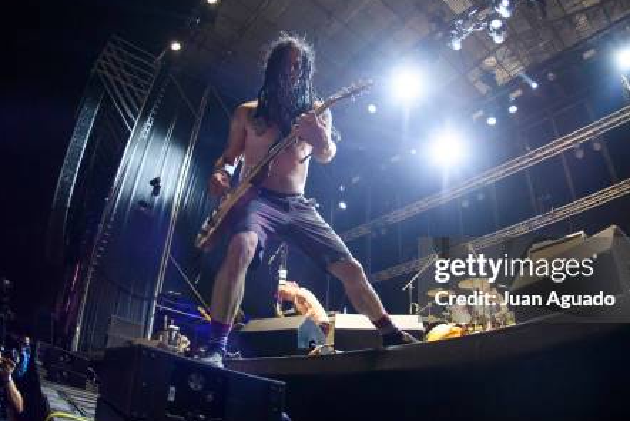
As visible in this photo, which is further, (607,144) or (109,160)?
(109,160)

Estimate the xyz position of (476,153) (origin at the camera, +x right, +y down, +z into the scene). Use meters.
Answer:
(4.15, -1.47, 11.29)

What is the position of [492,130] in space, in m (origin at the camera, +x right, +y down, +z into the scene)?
(4.48, -2.02, 11.06)

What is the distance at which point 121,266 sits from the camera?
358 inches

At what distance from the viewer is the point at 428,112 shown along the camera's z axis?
11.7 m

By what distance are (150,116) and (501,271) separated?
7.59 meters

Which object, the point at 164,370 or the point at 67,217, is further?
the point at 67,217

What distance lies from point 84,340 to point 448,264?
6.35 m

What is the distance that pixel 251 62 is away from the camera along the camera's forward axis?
11.3 metres

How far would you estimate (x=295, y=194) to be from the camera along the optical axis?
2961 mm

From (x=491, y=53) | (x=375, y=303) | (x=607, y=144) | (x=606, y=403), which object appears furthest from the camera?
(x=491, y=53)

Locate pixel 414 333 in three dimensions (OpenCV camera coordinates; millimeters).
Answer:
(906, 1107, 4140)

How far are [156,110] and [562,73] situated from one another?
29.8 feet

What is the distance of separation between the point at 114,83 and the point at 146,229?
3.28 meters

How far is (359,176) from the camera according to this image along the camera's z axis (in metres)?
13.3

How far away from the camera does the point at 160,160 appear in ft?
33.9

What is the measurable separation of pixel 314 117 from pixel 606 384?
2.06 metres

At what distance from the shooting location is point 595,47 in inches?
354

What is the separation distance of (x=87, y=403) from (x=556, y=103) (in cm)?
1052

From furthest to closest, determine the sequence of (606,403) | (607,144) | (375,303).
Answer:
(607,144)
(375,303)
(606,403)

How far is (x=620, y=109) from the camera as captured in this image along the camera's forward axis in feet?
28.6

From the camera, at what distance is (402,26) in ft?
33.3

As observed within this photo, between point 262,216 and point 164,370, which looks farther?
point 262,216
